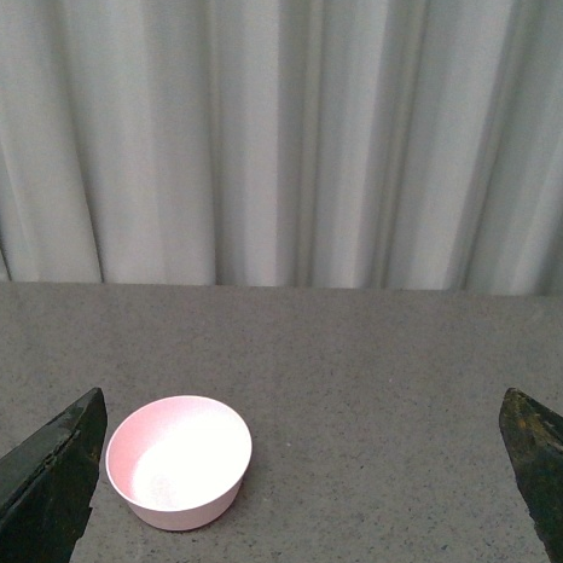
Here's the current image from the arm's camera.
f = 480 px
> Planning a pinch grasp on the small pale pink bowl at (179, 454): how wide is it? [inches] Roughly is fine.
My estimate is 5 inches.
